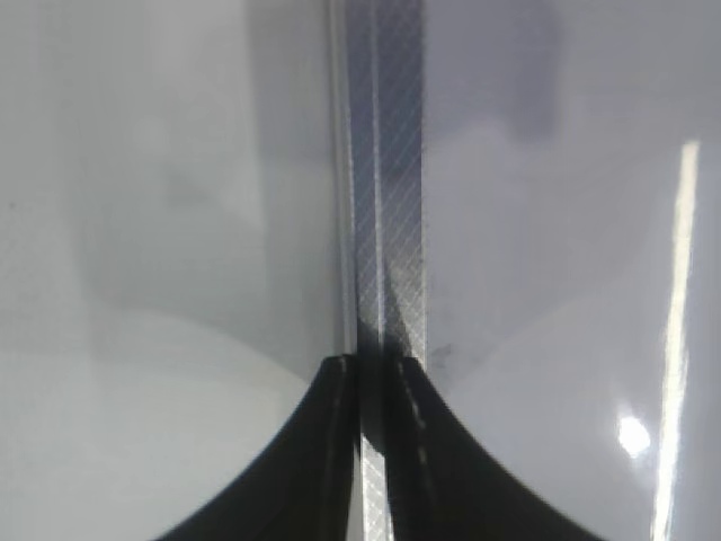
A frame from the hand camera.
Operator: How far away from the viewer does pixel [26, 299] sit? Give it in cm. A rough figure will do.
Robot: 12
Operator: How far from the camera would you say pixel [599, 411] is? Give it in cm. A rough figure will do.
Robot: 16
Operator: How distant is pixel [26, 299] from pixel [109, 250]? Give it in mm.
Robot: 20
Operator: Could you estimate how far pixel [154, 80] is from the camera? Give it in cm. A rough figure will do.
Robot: 11
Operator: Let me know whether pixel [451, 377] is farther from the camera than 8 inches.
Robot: No.
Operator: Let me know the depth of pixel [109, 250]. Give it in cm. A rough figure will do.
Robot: 12
